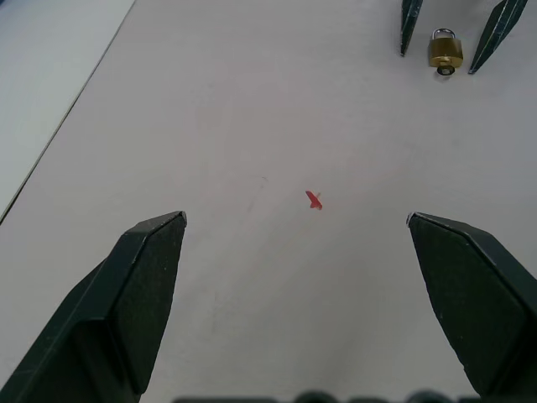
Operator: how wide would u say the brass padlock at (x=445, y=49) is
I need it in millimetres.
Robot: 23mm
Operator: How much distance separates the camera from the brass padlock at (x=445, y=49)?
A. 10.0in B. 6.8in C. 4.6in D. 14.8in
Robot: A
